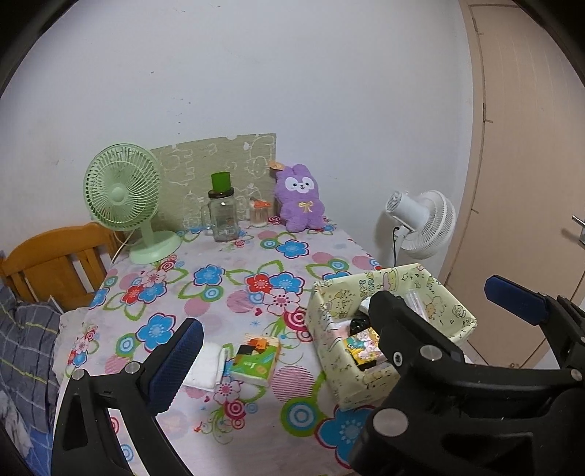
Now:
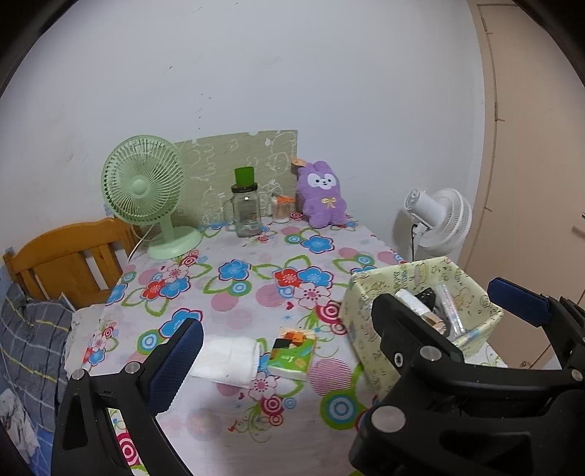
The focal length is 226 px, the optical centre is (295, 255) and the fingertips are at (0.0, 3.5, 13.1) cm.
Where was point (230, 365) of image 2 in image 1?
[197, 369]
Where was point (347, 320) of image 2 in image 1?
[311, 328]
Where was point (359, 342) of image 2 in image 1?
[320, 351]
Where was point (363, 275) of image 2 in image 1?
[325, 284]
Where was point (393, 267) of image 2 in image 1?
[360, 275]
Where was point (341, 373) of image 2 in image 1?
[303, 380]
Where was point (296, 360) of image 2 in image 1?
[257, 366]
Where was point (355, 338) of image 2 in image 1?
[318, 346]
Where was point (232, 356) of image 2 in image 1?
[199, 360]
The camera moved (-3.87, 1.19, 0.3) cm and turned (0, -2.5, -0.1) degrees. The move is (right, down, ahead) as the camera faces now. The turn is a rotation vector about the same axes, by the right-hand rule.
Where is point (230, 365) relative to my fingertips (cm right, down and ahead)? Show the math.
Match in image 1: (197, 369)
Lens distortion: too large to triangulate
Depth ≈ 26.0 cm
Right of the camera ≈ -8.4 cm
Down from the camera ≈ 14.1 cm
Offset = (right, down, depth) − fingertips = (-8.4, 14.1, 26.0) − (0.0, 3.5, 13.1) = (-8.4, 10.6, 12.9) cm
Between the fingers? no
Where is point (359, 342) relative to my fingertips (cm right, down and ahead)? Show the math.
Match in image 1: (320, 351)
Lens distortion: too large to triangulate
Depth ≈ 27.4 cm
Right of the camera ≈ 8.5 cm
Down from the camera ≈ 11.4 cm
Offset = (right, down, depth) − fingertips = (8.5, 11.4, 27.4) − (0.0, 3.5, 13.1) = (8.5, 7.9, 14.3) cm
Between the fingers? no
